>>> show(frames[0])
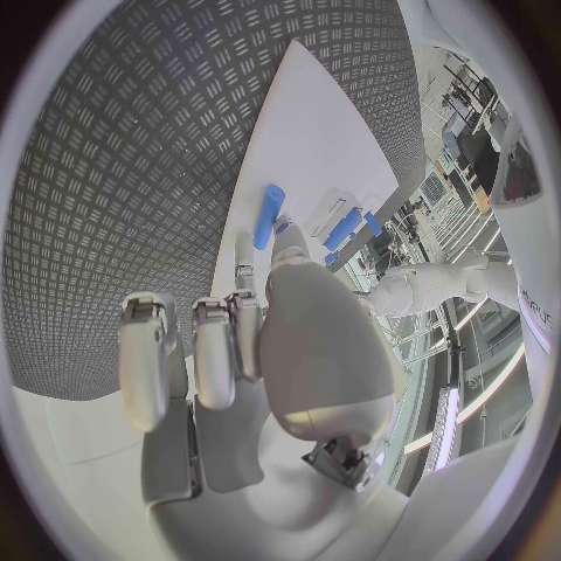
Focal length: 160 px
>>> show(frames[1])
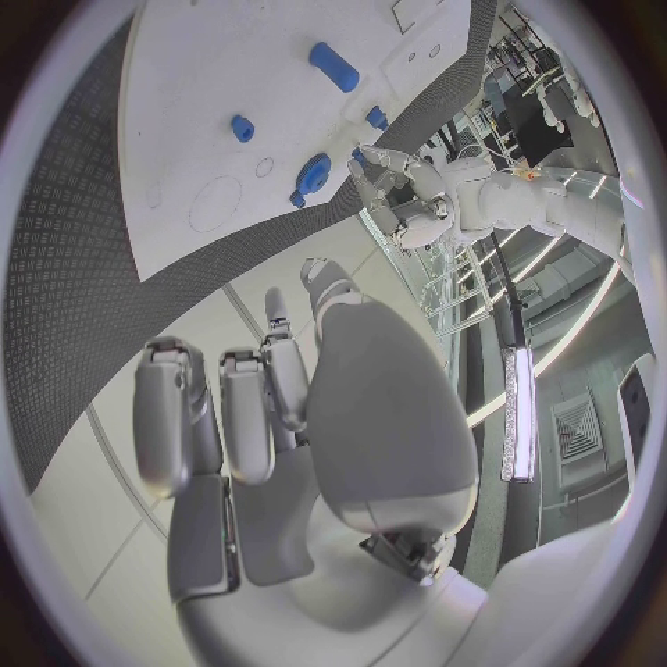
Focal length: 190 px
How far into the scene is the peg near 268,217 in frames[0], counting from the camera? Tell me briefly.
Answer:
Somewhere near 12.2 centimetres.
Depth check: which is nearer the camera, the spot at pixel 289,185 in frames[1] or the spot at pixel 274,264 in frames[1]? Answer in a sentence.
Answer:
It's the spot at pixel 289,185 in frames[1].
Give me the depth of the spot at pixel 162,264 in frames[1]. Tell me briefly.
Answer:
Looks like 15.6 centimetres.
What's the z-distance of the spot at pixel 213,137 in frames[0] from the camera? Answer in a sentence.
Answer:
The camera is 6.7 centimetres from the spot at pixel 213,137 in frames[0].
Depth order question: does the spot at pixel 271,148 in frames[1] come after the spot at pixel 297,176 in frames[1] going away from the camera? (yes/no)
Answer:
no
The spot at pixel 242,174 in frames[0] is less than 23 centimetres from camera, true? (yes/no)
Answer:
yes
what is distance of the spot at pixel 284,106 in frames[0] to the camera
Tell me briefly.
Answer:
Roughly 6.9 centimetres from the viewpoint.
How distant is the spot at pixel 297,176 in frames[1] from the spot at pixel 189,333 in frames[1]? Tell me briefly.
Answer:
Approximately 96.6 centimetres.
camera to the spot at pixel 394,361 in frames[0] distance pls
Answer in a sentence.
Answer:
I'd say 103.8 centimetres.
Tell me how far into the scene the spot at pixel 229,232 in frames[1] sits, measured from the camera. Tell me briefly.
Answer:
Roughly 22.3 centimetres from the viewpoint.
